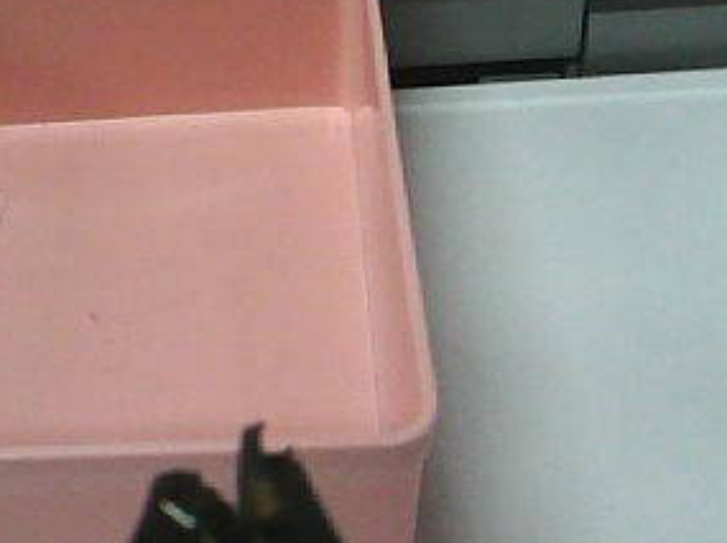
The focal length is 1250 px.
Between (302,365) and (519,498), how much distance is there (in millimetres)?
94

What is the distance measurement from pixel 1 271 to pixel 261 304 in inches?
4.49

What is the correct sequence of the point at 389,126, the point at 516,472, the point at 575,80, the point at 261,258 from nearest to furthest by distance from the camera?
the point at 389,126
the point at 516,472
the point at 261,258
the point at 575,80

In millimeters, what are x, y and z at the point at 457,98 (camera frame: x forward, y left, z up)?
(619, -46, 85)

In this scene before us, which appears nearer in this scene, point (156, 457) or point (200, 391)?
point (156, 457)

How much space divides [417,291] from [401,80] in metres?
0.308

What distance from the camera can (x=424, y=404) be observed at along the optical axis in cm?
32.2

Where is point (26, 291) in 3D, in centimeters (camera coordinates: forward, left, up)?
(50.8, 13.9, -0.9)

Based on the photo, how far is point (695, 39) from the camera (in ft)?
2.081

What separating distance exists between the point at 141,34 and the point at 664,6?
250 millimetres

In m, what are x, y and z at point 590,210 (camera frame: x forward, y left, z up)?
(0.550, -0.095, 0.026)

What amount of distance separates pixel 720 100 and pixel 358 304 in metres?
0.220

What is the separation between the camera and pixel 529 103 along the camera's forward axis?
615 millimetres

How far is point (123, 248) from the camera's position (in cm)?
52.9

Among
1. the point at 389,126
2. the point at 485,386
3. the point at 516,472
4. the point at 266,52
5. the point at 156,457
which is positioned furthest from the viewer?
the point at 266,52

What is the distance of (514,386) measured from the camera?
1.546ft

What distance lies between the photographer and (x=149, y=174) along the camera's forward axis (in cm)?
57.0

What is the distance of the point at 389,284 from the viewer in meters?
0.412

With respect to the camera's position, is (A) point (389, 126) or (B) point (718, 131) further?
(B) point (718, 131)

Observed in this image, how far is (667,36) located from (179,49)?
23.8cm

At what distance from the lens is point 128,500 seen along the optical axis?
0.326m

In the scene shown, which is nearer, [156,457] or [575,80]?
[156,457]

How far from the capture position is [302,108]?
60.9 cm
